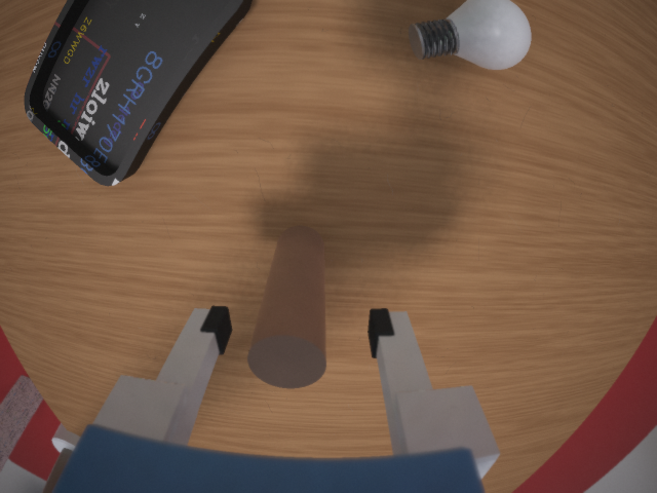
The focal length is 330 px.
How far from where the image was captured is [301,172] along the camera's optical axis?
15.9 centimetres

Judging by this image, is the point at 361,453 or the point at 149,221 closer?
the point at 149,221

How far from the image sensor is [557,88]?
0.448 ft

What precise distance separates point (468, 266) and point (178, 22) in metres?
0.208

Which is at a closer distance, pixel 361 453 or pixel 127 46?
pixel 127 46

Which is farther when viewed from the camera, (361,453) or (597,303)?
(361,453)

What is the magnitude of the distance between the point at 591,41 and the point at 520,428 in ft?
1.215

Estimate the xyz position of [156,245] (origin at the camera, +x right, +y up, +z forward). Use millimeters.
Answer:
(-102, 0, 176)

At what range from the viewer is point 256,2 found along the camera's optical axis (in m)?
0.121

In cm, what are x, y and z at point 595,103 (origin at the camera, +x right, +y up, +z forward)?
(16.2, 8.7, 13.8)

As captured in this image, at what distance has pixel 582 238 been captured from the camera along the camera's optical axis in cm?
17.9

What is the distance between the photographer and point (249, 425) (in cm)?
25.6

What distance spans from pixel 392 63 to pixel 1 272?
0.339m

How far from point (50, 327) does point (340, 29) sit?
12.32 inches

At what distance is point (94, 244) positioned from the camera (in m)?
0.174

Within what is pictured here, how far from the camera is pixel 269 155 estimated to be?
0.155m

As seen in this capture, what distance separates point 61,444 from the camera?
28.3 cm
